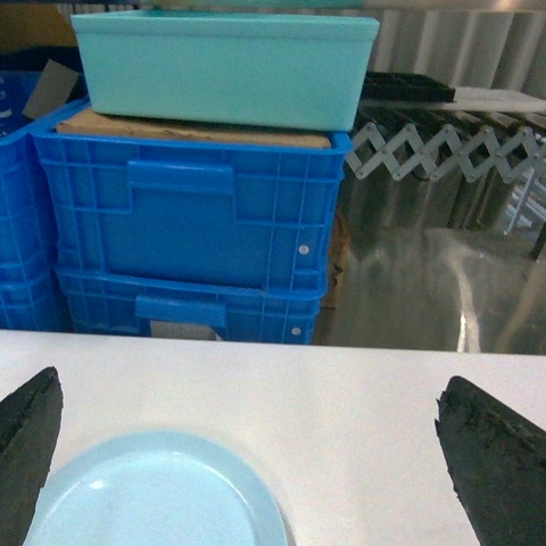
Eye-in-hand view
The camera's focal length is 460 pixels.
Do you know how far the fingertips are from the pale teal box? -> Roughly 43.8 cm
distance camera the blue tray -> Roughly 34.5 cm
Check whether the blue tray lies right of the TCP. Return a boolean. -> False
What vertical jog, in the gripper's own frame, puts the fingertips in line with the blue tray? -> Down: 24.1 cm
